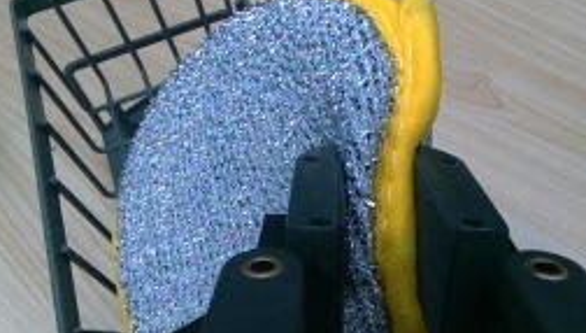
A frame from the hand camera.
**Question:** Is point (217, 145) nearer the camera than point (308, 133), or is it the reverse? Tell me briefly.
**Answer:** It's point (308, 133).

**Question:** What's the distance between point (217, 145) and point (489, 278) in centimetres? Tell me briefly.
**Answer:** Just about 7.3 cm.

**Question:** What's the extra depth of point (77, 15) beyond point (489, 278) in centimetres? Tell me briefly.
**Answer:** Looks like 29.5 cm.

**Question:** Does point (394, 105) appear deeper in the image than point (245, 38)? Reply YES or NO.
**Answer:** NO

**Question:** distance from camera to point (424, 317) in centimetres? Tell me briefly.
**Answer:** Around 8.5 cm.

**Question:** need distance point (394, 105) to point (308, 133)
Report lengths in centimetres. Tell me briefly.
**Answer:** 1.9 cm

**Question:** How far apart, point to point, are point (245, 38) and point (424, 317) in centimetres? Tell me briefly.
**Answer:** Looks like 7.8 cm.

